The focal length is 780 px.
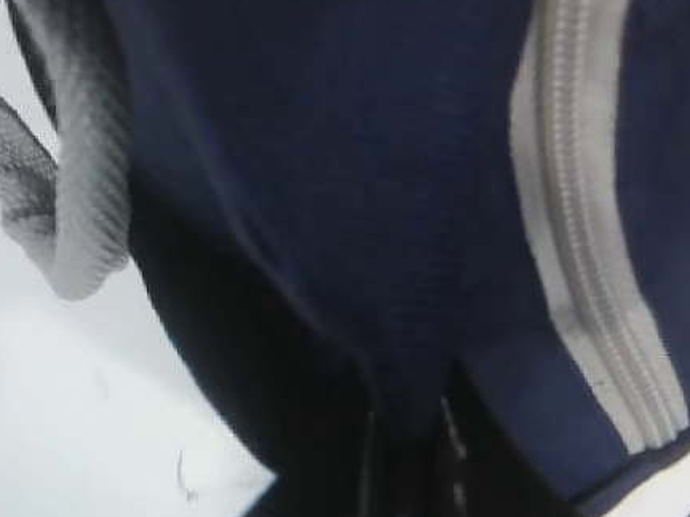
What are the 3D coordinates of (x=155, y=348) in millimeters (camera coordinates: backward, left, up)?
(-328, 76, -36)

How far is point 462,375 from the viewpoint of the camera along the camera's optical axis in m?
0.108

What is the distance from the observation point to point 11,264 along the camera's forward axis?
1.102 ft

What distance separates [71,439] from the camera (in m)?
0.324

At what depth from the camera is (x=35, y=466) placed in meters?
0.323

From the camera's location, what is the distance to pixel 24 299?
0.333 metres

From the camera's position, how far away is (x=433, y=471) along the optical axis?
94 millimetres

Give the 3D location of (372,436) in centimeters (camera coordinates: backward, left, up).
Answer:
(-9.4, -0.3, -2.1)

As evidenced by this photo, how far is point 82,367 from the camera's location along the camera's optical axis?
1.077 feet

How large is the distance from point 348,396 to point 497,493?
0.027 metres

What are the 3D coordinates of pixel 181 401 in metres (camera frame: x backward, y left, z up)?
(-0.324, 0.065, -0.057)

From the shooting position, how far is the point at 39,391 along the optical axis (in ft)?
1.075

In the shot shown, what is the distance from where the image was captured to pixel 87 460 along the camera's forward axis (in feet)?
1.059
